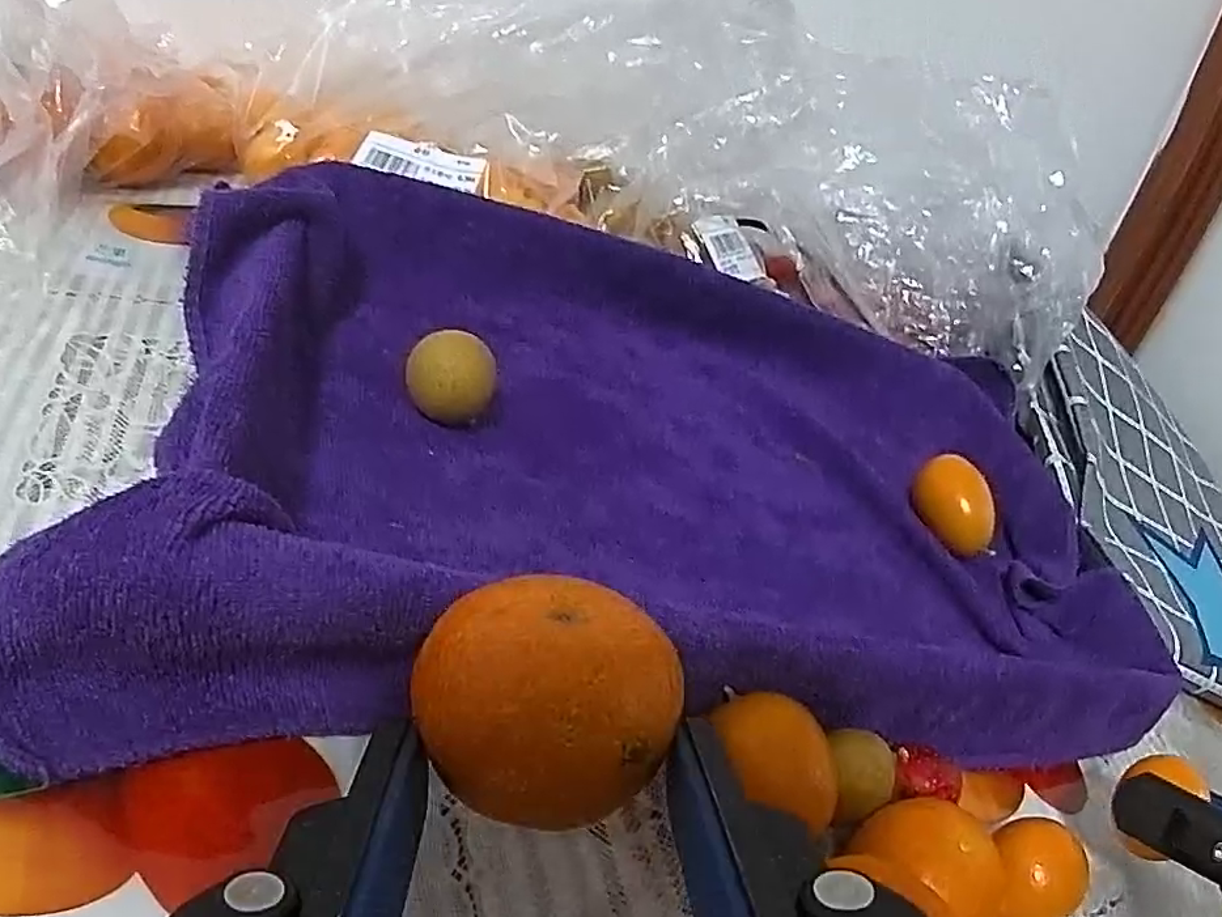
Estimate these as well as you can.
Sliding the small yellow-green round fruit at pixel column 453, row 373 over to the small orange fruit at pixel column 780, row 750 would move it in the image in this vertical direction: down.
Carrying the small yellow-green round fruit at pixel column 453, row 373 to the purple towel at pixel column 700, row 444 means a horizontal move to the right in the frame.
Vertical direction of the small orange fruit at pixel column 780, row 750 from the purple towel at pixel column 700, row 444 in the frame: down
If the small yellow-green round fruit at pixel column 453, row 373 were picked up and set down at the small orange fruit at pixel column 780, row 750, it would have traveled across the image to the right.
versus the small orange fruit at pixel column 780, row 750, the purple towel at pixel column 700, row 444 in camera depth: farther
